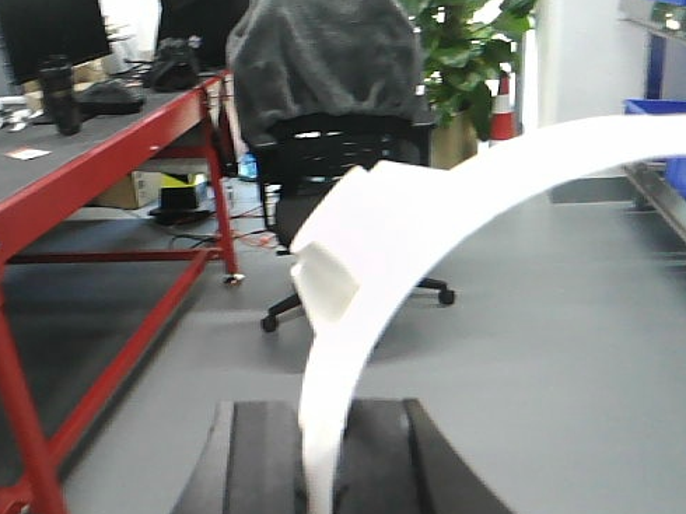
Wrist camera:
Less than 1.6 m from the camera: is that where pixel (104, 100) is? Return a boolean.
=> false
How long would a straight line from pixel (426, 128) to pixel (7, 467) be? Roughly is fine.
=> approx 1.5 m
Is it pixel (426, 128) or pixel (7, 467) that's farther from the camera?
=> It would be pixel (426, 128).
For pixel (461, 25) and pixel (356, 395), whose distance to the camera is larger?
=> Pixel (461, 25) is the more distant one.
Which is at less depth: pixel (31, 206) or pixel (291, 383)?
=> pixel (31, 206)
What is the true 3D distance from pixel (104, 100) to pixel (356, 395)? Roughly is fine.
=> About 1.1 m.
